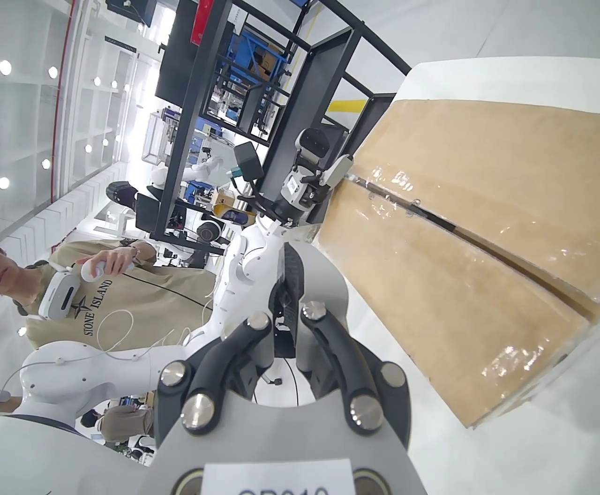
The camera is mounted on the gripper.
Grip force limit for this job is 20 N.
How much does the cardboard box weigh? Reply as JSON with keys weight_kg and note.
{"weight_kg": null, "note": "can't tell from a photo"}
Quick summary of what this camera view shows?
A robot gripper points toward a brown cardboard box on a white surface, with another robot arm, metal frames and a person in a tan shirt in the background of a large workspace.
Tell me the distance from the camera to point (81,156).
roughly 428.5 centimetres
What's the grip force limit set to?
20 N
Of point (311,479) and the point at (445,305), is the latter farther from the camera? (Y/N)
Y
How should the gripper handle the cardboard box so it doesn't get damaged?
Gently, without crushing the cardboard
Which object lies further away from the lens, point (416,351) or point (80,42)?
point (80,42)
